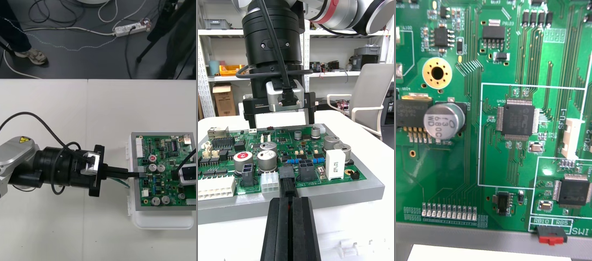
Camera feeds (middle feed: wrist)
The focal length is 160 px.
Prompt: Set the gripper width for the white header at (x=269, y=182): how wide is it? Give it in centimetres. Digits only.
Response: 1.5

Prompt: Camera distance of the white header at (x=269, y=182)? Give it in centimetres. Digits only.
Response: 13.7

